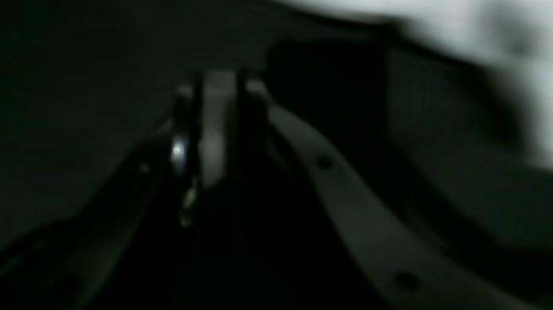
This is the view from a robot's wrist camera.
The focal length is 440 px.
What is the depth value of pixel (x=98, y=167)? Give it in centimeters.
14.3
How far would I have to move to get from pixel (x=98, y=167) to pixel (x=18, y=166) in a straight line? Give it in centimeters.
2.8
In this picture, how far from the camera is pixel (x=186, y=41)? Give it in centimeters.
14.7
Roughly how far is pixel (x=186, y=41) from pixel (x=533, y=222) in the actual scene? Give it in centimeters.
12.5
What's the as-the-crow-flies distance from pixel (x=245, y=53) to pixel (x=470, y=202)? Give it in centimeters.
8.7
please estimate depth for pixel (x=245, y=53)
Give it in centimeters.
14.8
